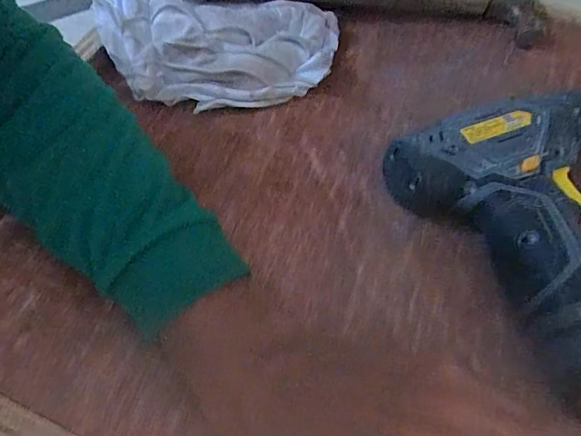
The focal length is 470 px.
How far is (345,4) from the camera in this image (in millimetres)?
414

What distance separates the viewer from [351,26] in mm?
411

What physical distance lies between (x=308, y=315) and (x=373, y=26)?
27.8cm

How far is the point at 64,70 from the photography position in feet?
0.828

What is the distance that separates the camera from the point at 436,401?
198 mm

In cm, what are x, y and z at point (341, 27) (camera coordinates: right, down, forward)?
(4.3, -16.2, 40.3)

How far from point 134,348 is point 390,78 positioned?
0.299 m

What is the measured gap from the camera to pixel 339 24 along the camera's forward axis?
402 mm

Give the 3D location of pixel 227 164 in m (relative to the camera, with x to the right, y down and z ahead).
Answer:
(-0.045, -0.038, 0.332)

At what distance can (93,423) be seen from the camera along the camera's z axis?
0.236 m

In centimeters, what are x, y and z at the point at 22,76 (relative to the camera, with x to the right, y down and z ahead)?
(-14.2, -7.5, 24.1)

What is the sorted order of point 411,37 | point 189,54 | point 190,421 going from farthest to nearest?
point 411,37 > point 189,54 > point 190,421

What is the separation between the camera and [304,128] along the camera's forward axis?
355mm

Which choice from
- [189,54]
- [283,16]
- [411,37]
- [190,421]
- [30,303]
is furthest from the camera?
[411,37]

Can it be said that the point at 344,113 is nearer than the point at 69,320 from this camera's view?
No

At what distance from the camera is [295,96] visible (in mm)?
370

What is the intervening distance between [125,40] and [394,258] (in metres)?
0.241

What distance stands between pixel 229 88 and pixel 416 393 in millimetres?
249

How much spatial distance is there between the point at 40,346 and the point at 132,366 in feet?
0.174

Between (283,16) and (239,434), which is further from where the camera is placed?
(283,16)

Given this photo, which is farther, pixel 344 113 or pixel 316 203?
pixel 344 113

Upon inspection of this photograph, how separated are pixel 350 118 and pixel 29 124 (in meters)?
0.228

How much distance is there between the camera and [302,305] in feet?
0.919
